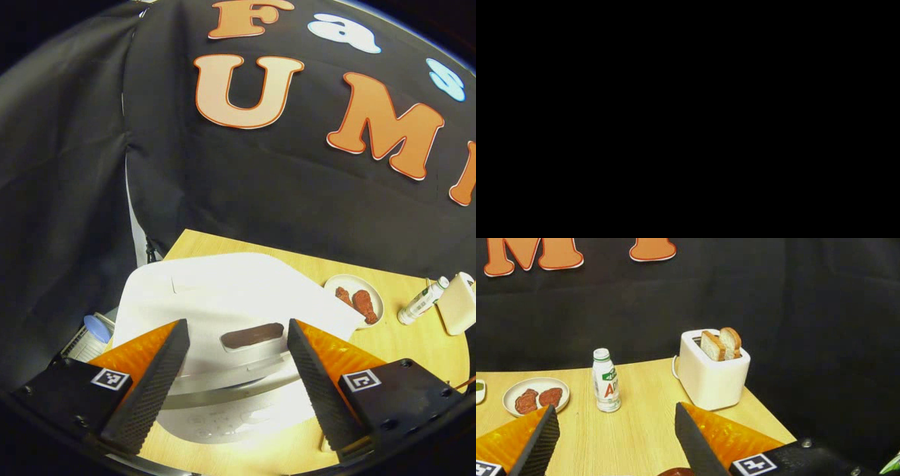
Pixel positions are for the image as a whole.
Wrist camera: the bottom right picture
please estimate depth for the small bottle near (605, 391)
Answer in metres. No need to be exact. 0.53m.
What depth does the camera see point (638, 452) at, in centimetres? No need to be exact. 47cm.
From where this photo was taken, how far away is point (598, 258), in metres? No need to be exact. 0.68m from the camera.
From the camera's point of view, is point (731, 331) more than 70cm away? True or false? false
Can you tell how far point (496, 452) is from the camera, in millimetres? The depth is 76mm.
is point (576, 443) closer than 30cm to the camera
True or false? false
